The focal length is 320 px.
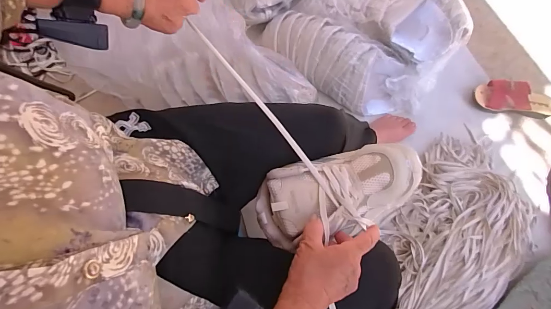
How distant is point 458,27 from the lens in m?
0.762

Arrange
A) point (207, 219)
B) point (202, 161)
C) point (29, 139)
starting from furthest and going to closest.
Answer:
point (202, 161) > point (207, 219) > point (29, 139)

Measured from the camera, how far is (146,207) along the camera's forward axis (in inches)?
11.41

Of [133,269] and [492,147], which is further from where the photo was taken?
[492,147]

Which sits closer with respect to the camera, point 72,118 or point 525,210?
point 72,118

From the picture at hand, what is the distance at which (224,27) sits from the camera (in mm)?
738

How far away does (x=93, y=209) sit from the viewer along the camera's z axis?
8.09 inches

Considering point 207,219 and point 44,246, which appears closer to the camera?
point 44,246

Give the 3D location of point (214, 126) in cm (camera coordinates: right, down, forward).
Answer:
(-7.8, -3.6, 41.5)

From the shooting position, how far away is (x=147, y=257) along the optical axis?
0.749 feet

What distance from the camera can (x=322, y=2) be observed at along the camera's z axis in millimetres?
824

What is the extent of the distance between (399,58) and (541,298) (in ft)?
2.178

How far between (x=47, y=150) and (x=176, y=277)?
5.82 inches

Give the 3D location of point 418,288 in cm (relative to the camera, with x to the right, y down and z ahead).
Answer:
(31.4, 29.3, 68.6)

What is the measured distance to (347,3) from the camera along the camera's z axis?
2.675ft

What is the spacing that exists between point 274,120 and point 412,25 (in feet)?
2.079

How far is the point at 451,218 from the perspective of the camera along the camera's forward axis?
74.3cm

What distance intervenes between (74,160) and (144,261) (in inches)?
3.19

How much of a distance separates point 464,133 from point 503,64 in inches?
11.62

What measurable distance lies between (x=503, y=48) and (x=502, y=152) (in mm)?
366

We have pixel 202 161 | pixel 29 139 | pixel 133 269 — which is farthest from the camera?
pixel 202 161

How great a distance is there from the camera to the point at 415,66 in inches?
31.88

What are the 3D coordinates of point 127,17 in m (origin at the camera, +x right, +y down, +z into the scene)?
(-0.189, -0.176, 0.413)
